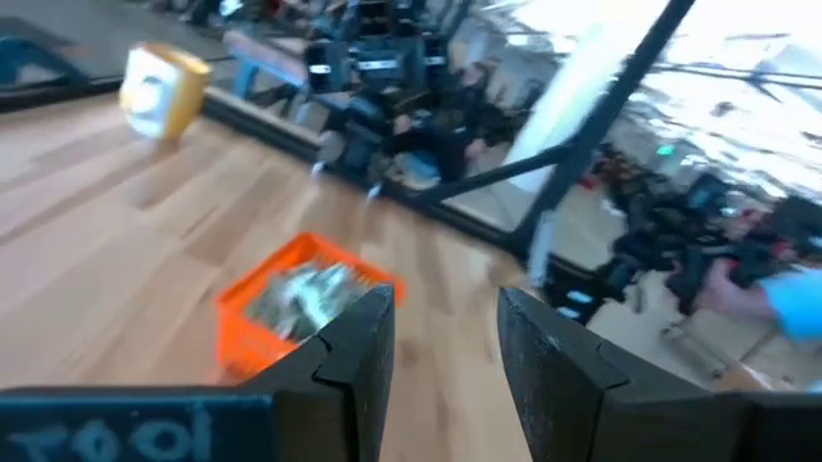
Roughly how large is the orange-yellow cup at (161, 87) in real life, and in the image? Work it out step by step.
Actual size ≈ 11.9 cm
Opposite edges: (147, 135), (174, 49)
Size in pixels = √((174 - 147)² + (135 - 49)²) = 90 px
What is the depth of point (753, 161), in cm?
320.5
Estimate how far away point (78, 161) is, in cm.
42.6
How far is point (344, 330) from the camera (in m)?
0.078
